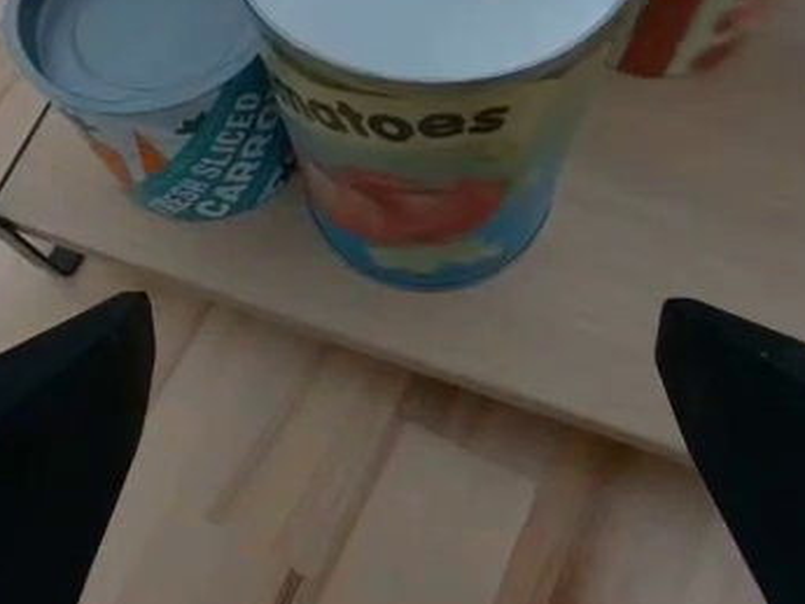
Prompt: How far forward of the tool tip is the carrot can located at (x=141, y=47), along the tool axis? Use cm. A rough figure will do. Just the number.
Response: 8

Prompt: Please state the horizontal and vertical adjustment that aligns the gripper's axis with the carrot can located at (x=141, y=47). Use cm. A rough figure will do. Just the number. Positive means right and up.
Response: (-6, 3)

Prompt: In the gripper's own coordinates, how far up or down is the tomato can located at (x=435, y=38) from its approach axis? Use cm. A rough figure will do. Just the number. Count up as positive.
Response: 4

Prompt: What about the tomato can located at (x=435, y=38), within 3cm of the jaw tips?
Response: no

